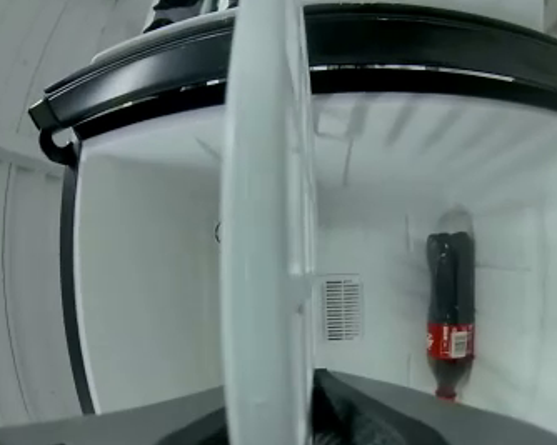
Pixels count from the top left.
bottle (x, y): (449, 297)
